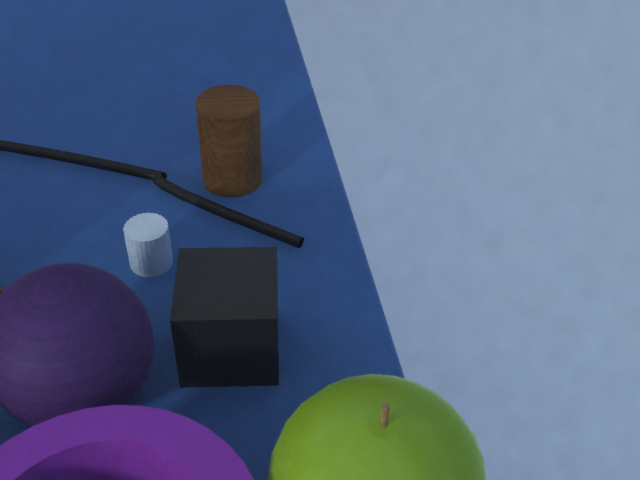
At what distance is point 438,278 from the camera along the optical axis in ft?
5.562

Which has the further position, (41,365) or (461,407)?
(461,407)

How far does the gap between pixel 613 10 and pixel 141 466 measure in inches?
104.75

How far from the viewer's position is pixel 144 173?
0.458m

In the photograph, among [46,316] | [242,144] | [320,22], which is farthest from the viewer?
[320,22]

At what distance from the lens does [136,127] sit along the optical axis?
1.640ft

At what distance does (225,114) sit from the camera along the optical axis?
42.1 centimetres

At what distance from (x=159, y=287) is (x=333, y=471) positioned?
0.574ft

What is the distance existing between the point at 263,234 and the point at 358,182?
151.0 centimetres

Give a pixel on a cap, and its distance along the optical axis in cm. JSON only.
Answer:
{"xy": [148, 244], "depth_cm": 39.0}

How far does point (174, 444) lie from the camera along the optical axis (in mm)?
277

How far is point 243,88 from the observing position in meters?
0.440

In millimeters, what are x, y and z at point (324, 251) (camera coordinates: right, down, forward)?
(2, 6, 421)

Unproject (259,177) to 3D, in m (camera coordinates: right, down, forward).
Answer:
(-0.034, -0.035, 0.455)

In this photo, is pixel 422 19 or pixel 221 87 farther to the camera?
pixel 422 19

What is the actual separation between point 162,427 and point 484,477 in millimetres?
110

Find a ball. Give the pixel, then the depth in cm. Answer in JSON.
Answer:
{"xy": [71, 342], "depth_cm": 29.6}

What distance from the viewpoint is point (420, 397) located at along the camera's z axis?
272 millimetres

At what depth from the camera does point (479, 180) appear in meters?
1.944
